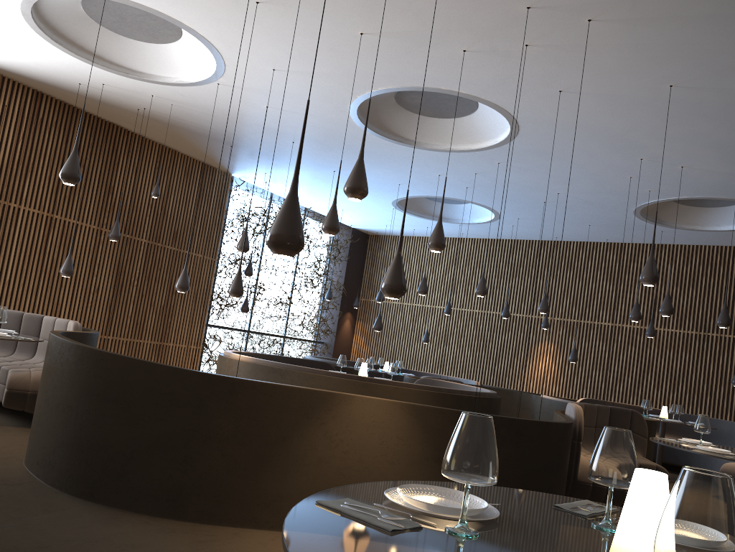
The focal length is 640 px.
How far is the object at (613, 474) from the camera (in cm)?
190.4
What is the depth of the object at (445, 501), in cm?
182.6
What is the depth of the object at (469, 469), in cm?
160.7
